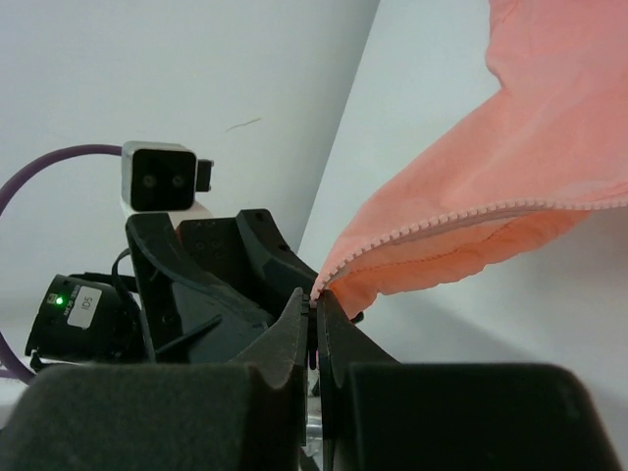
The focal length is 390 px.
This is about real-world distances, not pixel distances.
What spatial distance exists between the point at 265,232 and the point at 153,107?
57.6 cm

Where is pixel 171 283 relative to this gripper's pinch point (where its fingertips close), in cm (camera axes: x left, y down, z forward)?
(7.4, 0.0, 5.0)

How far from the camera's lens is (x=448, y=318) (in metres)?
0.371

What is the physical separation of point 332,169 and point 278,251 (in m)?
0.512

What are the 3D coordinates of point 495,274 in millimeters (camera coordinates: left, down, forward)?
(-156, 32, 339)

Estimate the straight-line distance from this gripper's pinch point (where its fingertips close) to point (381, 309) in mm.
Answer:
337

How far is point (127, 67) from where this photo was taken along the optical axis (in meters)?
0.670

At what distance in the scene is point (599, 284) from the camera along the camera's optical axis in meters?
0.261

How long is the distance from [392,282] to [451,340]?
20.9cm

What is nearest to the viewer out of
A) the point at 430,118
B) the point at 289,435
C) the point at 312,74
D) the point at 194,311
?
the point at 289,435

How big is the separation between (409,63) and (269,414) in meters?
0.618

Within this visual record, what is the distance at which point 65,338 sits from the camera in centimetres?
24.4

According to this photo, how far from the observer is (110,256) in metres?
0.725

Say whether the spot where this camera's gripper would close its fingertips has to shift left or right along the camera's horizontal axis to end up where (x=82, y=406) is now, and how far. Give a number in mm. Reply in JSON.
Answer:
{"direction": "left", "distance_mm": 18}

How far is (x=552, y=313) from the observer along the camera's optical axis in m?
0.283

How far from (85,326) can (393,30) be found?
64.6cm

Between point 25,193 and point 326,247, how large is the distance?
52.7cm

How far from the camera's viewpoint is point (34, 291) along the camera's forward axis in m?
0.693

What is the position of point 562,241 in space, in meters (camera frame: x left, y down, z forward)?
(-0.186, 0.003, 0.291)

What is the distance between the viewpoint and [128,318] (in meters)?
0.265

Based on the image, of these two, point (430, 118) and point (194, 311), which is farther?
point (430, 118)

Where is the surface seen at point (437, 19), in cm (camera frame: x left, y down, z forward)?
(-16.8, -31.1, 54.3)

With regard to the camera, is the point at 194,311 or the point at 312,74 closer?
the point at 194,311

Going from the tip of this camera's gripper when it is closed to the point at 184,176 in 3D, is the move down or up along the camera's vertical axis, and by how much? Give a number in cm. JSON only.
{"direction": "up", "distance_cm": 6.4}

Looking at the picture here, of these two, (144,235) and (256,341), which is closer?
(256,341)

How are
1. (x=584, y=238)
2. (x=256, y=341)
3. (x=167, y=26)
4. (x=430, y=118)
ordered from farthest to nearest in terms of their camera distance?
1. (x=167, y=26)
2. (x=430, y=118)
3. (x=584, y=238)
4. (x=256, y=341)

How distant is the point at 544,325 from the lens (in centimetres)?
28.7
